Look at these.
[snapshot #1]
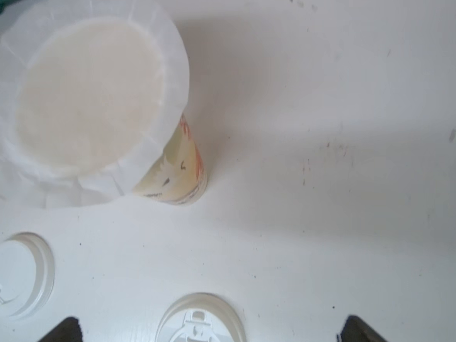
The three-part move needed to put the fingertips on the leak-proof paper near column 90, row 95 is 0.063 m to the left, 0.066 m up and 0.080 m forward.
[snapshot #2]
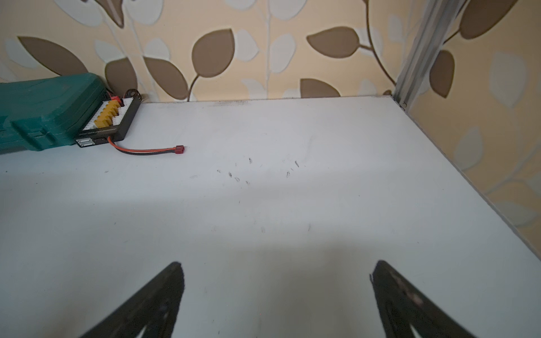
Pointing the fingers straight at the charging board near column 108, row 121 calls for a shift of 0.307 m to the left and 0.001 m up.
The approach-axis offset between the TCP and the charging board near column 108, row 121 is 0.277 m.
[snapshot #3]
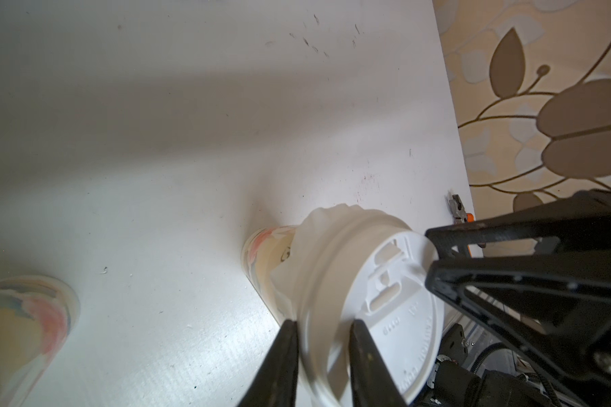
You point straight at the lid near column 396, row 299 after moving 0.034 m to the right and 0.002 m up.
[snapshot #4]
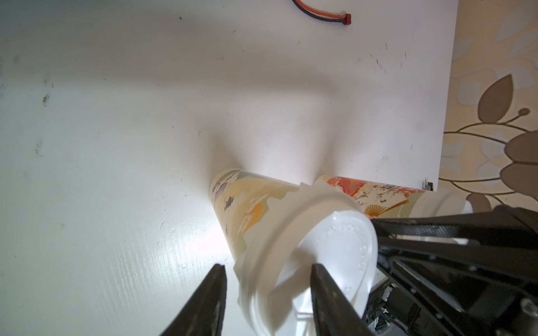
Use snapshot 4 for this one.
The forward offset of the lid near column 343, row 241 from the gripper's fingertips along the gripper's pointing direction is 0.018 m.
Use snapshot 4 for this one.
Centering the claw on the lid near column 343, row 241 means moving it 0.044 m to the right and 0.002 m up.
